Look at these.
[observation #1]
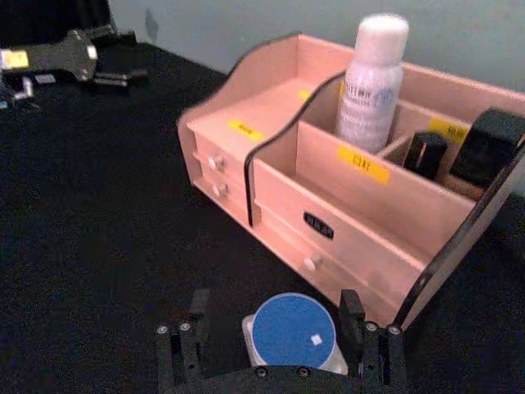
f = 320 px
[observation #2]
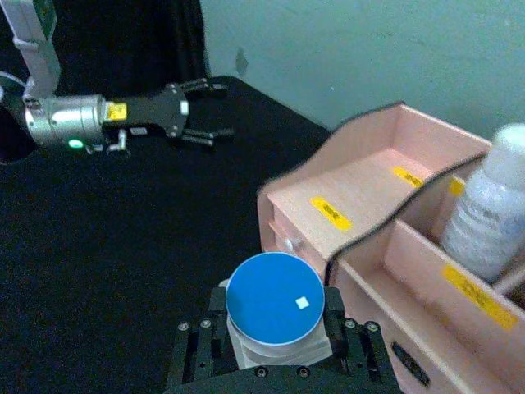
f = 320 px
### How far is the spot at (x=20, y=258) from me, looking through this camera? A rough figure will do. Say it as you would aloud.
Fifteen inches.

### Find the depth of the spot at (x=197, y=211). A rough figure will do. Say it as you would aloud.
Seventeen inches.

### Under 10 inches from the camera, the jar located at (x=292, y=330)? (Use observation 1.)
Yes.

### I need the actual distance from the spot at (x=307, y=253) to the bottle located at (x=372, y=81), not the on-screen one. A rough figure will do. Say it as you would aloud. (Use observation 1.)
Six inches.

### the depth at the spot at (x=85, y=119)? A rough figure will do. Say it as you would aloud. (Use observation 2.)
Fourteen inches.

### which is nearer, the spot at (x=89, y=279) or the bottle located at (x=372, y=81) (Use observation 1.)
The bottle located at (x=372, y=81).

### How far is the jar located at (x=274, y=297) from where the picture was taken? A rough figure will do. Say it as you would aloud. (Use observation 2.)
Six inches.

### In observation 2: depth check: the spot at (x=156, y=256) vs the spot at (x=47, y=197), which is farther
The spot at (x=47, y=197).

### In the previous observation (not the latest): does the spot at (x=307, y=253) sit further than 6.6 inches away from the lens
Yes.

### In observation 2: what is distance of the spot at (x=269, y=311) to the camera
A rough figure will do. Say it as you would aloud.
Six inches.

